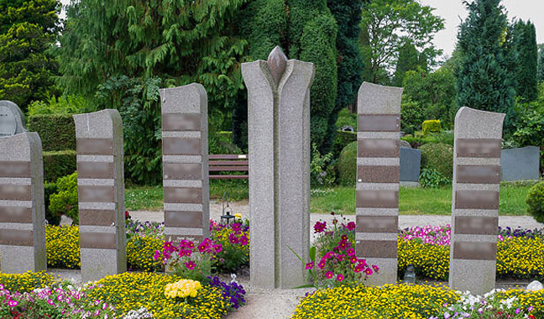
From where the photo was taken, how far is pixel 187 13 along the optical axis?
14602mm

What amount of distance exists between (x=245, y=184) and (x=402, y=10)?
2316cm

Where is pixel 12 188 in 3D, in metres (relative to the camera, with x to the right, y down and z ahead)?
(-3.47, 0.38, 6.91)

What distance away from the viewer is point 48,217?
31.7 feet

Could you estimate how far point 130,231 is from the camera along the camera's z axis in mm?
8401

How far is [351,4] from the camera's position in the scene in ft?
52.6

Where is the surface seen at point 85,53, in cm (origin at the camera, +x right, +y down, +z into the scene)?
(-563, -322, 1544)

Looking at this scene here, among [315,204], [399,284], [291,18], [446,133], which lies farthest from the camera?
[446,133]

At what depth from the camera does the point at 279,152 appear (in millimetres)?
6369

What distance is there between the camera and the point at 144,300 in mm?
5243

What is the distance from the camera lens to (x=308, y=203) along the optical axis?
6.53 metres

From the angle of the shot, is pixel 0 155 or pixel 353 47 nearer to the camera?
pixel 0 155

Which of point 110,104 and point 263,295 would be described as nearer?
point 263,295

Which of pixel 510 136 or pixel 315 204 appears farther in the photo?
pixel 510 136

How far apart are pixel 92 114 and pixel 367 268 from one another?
3953 millimetres

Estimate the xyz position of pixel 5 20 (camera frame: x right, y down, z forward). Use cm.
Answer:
(-1516, -794, 2928)

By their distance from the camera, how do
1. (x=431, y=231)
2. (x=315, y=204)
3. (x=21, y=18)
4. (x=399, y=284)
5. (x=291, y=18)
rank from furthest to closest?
(x=21, y=18) → (x=291, y=18) → (x=315, y=204) → (x=431, y=231) → (x=399, y=284)

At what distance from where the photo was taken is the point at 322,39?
47.3 feet

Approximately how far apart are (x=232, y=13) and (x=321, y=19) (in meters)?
2.59

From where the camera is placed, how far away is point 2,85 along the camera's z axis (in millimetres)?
27818

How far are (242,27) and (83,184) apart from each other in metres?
9.75

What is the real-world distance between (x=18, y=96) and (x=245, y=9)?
18.4 metres

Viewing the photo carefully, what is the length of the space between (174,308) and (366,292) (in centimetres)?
199
